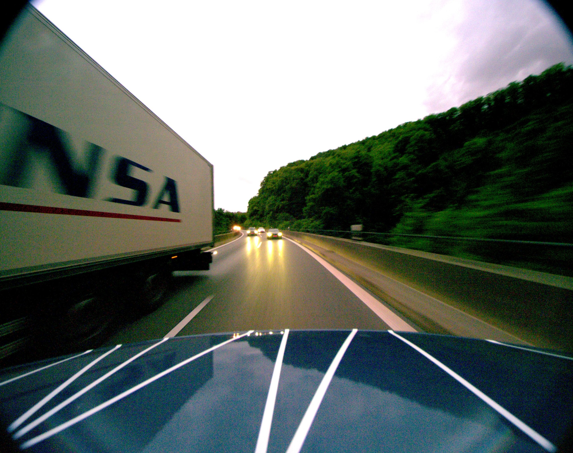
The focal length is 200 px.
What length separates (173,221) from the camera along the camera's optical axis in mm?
4606

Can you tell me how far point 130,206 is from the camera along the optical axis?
10.9ft

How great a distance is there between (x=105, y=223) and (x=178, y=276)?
6.98ft

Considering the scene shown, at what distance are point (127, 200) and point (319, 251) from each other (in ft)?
30.7

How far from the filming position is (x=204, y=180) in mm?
6524

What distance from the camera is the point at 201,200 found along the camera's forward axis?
20.3 ft

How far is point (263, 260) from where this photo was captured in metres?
10.3

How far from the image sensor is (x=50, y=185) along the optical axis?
2.18 m

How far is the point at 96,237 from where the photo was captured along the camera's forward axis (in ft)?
8.94

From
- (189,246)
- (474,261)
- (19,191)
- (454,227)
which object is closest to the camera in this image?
(19,191)

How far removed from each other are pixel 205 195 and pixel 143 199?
298 centimetres

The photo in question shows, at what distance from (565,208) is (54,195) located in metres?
13.7

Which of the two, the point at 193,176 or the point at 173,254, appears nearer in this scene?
the point at 173,254

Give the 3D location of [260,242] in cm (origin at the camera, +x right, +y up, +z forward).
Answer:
(-294, -153, 2191)

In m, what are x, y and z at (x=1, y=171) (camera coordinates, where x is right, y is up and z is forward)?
(-2.60, 0.52, 1.82)

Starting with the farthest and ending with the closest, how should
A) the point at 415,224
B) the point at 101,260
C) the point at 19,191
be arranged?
the point at 415,224 → the point at 101,260 → the point at 19,191

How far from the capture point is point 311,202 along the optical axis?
7054 cm

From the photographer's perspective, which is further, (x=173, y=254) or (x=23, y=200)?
(x=173, y=254)

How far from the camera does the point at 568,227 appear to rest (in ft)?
24.0

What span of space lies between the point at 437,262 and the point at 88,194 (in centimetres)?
1686

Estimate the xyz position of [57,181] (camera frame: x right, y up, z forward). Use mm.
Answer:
(-2594, 535, 2269)

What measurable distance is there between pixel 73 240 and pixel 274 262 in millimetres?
7497

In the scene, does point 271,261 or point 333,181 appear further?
point 333,181
